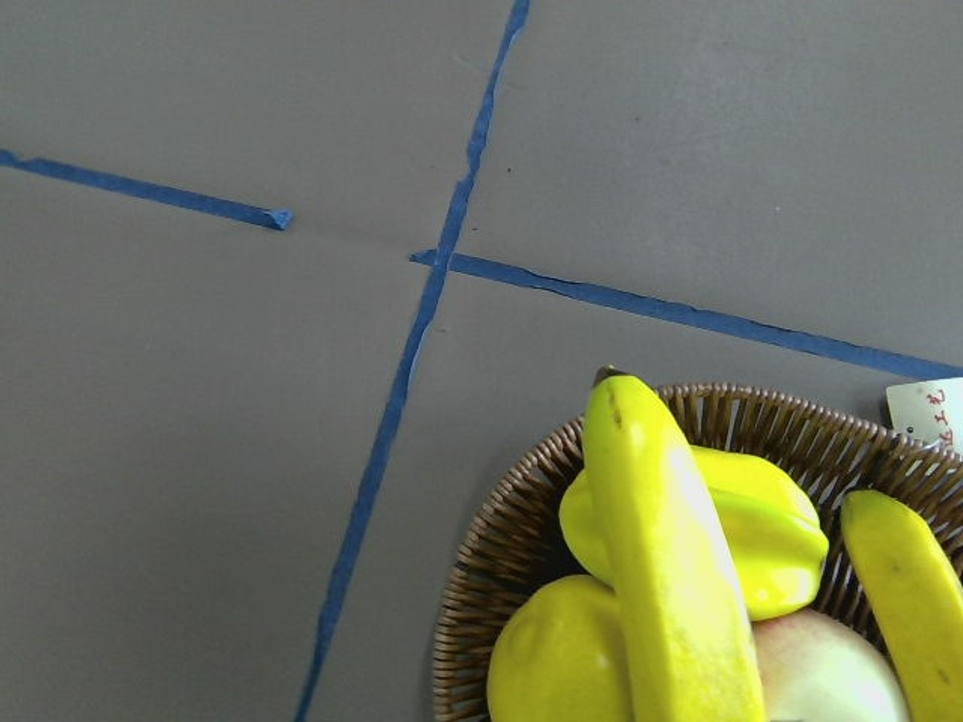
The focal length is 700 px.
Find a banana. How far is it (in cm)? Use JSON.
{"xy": [689, 653], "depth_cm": 20.9}
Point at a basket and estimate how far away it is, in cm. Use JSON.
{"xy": [834, 452], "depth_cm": 29.6}
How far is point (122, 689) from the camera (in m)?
0.345
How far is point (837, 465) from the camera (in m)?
0.300
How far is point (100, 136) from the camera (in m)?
0.412
